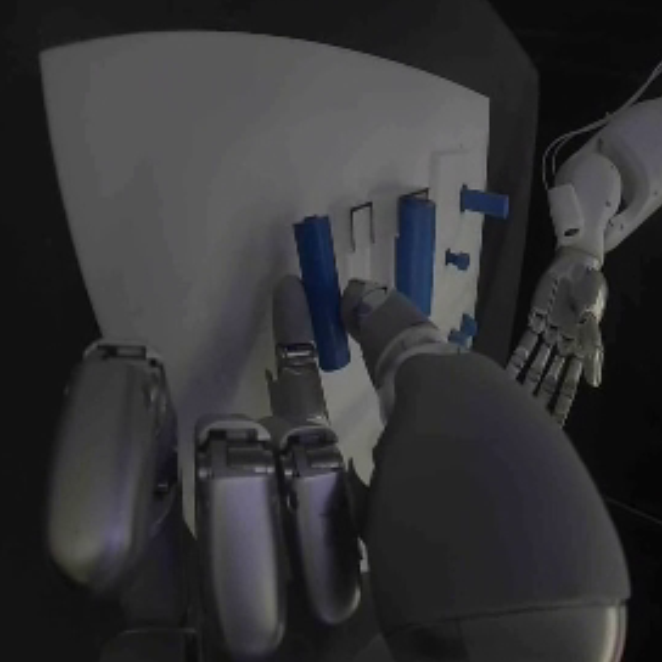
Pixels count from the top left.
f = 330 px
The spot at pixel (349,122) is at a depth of 16.3 cm.
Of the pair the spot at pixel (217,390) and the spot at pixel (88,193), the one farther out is the spot at pixel (217,390).
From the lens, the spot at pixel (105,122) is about 8.2 cm away.
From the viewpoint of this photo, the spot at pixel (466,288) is 34.2 cm away.
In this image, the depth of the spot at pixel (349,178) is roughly 17.1 cm.
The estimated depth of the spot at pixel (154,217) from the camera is 10.1 cm.
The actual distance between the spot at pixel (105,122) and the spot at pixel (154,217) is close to 3.0 cm.
